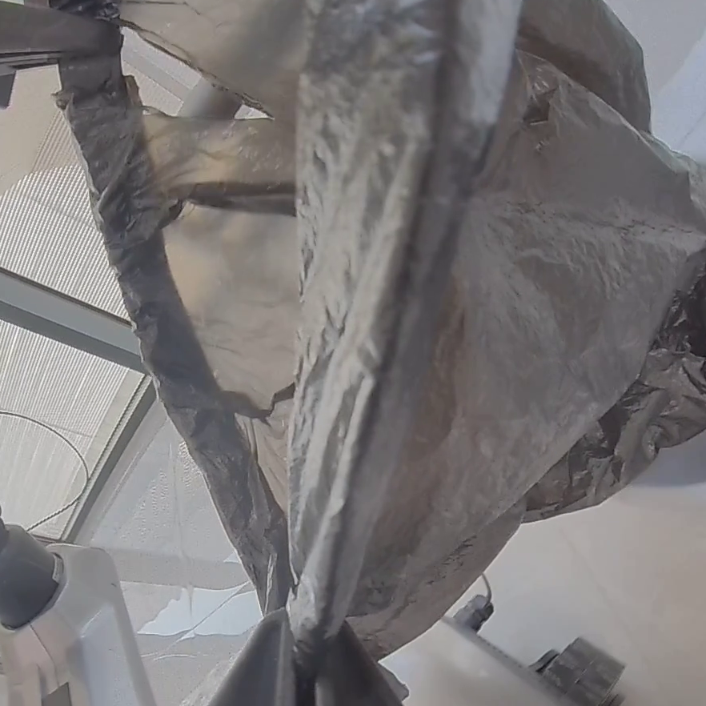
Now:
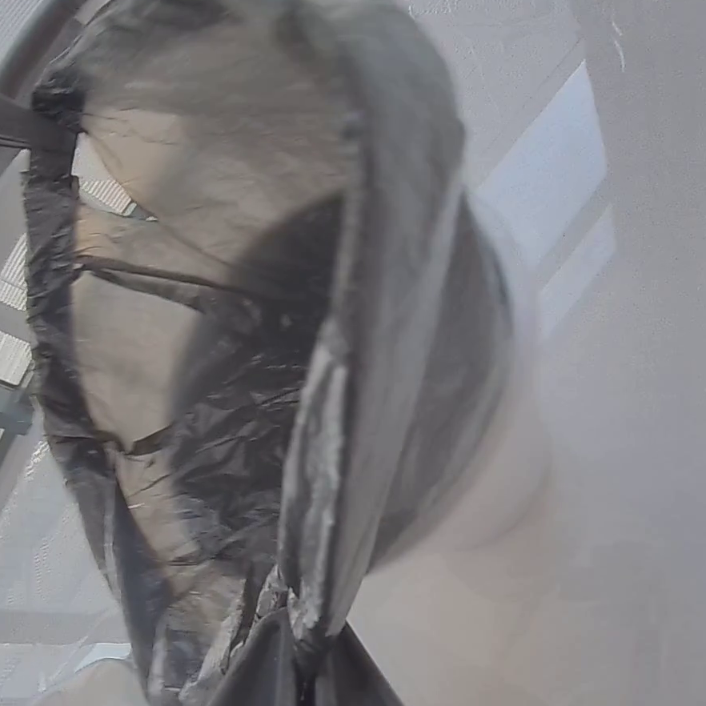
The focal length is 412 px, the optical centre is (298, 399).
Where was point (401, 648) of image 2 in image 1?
[619, 599]
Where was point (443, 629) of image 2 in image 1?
[661, 581]
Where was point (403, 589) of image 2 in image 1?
[626, 542]
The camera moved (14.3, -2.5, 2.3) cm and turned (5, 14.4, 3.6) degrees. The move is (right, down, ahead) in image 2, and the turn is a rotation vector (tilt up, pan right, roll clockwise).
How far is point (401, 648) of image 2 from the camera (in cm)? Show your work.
Same point in image 1: (619, 599)
Lens distortion: too large to triangulate
Estimated depth ~ 34.4 cm
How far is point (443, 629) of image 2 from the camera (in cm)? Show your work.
Same point in image 1: (661, 581)
Lens distortion: too large to triangulate
Estimated depth ~ 32.8 cm
